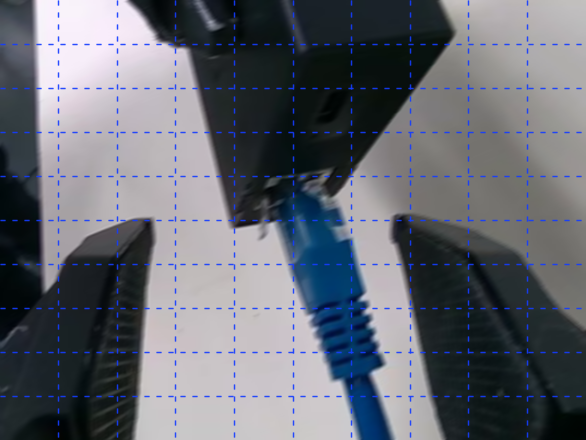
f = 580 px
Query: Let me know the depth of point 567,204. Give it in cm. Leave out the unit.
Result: 21.0
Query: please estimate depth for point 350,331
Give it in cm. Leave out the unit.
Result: 9.3
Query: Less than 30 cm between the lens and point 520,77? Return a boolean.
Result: True
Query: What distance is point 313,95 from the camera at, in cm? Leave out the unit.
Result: 7.4
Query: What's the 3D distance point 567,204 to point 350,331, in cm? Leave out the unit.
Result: 14.5
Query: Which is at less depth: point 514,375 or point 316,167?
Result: point 514,375
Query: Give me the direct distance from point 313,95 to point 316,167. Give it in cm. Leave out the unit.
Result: 2.2
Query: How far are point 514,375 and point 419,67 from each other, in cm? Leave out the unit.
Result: 3.8
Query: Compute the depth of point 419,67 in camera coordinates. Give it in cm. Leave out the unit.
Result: 7.5
